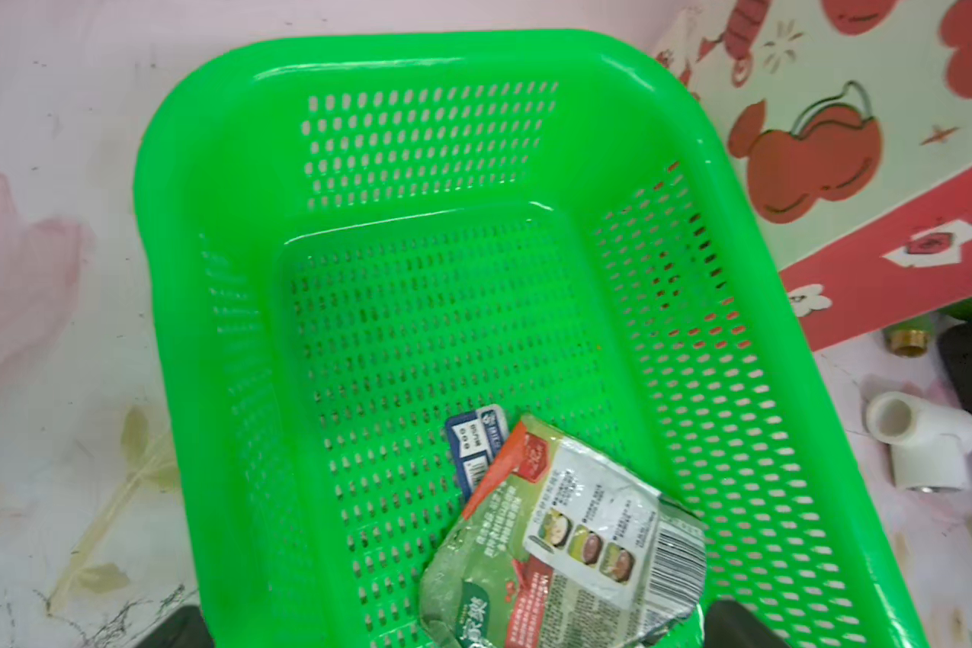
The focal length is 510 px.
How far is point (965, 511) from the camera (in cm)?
36.8
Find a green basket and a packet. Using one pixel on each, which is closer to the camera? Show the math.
Green basket: pixel (449, 222), depth ≈ 31.3 cm
Packet: pixel (566, 571), depth ≈ 26.6 cm
Compare the depths: 26.6 < 31.3
Answer: packet
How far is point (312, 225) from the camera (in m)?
0.28
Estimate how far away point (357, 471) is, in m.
0.26
